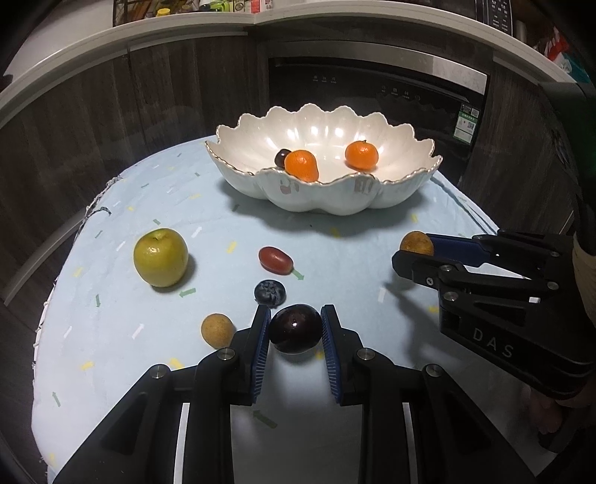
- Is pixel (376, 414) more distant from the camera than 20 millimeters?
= yes
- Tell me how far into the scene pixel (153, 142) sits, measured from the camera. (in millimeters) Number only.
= 440
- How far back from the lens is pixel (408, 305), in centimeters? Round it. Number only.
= 16
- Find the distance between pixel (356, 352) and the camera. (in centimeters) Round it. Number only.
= 8
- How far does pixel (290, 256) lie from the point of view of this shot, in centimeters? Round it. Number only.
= 20
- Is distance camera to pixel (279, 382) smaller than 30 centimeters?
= yes
